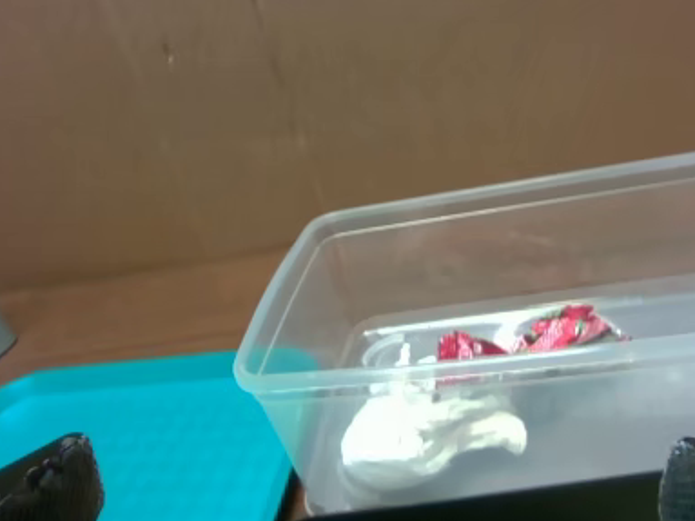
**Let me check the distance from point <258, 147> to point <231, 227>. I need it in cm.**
10.3

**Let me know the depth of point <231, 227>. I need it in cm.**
67.1

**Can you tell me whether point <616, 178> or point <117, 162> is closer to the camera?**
point <616, 178>

